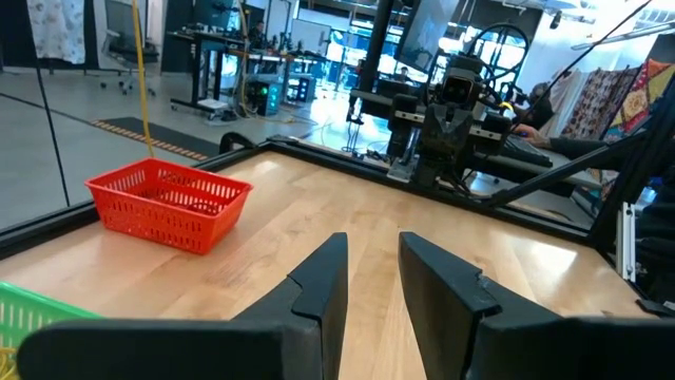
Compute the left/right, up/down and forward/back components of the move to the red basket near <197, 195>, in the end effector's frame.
left: 0.202 m, then down: 0.103 m, then forward: 0.330 m
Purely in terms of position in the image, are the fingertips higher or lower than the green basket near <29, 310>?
higher
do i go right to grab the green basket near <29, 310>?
no
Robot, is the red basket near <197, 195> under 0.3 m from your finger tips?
no
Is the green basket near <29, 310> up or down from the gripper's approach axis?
down
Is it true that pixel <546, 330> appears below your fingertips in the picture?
yes
